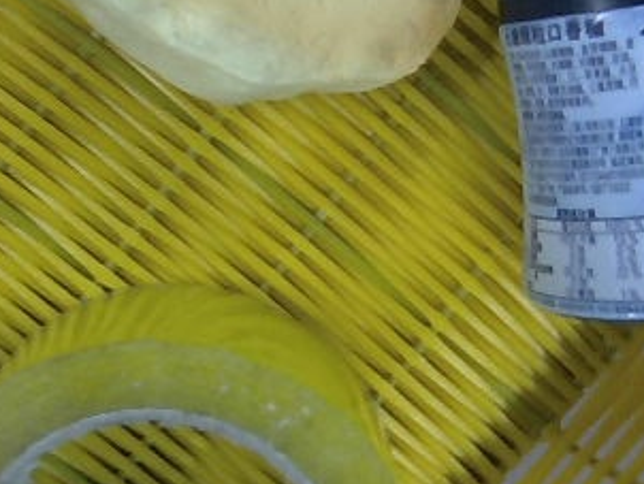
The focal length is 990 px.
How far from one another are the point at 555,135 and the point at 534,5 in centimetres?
2.6

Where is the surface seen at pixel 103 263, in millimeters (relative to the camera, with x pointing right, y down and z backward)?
(-53, 5, -237)

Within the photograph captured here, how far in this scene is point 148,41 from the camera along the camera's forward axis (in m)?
0.192

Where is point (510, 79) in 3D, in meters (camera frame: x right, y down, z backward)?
(0.039, -0.034, -0.213)

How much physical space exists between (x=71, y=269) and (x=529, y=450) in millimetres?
123

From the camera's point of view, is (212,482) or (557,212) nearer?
(557,212)

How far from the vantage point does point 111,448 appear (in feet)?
0.807

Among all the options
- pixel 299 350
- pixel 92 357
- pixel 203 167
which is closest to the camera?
pixel 92 357

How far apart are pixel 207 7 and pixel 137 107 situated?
47mm

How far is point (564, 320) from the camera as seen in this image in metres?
0.248

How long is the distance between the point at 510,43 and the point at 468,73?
3.1 cm

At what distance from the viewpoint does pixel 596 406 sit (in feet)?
0.815

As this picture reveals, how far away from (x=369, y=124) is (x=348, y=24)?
0.038 meters

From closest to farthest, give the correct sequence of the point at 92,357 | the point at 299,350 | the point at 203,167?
the point at 92,357, the point at 299,350, the point at 203,167

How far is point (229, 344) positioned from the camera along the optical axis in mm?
196

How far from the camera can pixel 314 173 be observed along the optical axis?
23.9 centimetres

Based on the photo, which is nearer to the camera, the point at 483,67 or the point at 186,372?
the point at 186,372

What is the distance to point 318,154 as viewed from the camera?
0.238 meters

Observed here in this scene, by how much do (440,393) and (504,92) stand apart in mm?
75

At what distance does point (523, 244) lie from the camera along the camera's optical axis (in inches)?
9.56

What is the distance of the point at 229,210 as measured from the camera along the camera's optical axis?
237mm

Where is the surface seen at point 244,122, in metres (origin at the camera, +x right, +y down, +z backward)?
(-0.018, -0.028, -0.233)
